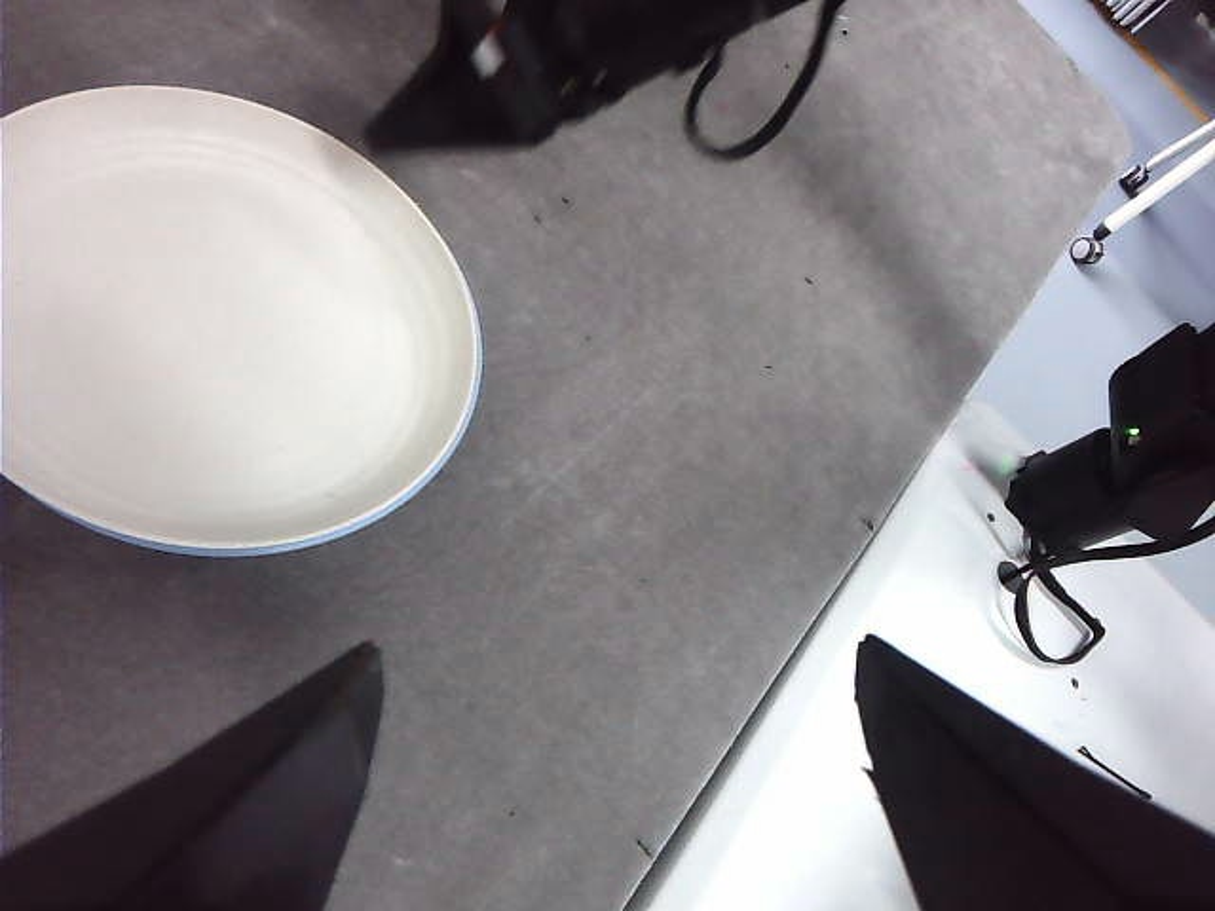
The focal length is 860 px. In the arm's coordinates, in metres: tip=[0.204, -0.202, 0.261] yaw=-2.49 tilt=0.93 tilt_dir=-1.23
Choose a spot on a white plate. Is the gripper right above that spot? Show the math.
White plate: pixel (211, 314)
Going straight down, the gripper lands at: (378, 835)
Gap right in the image ≈ -0.093 m
Gap up in the image ≈ 0.179 m
Image right, in the arm's axes = (cos(yaw), sin(yaw)) = (cos(-2.49), sin(-2.49)) = (-0.795, -0.606)
Image up, in the arm's axes = (-sin(yaw), cos(yaw)) = (0.606, -0.795)
Move = gap right × image right + gap up × image up = -0.093 × (-0.795, -0.606) + 0.179 × (0.606, -0.795) = (0.182, -0.086) m
Target = tip + move = (0.204, -0.202) + (0.182, -0.086) = (0.386, -0.288) m
Length of the move = √(0.182² + (-0.086)²) = 0.201 m
Lined up (within 0.02 m)? 0.201 ≥ 0.02, so no
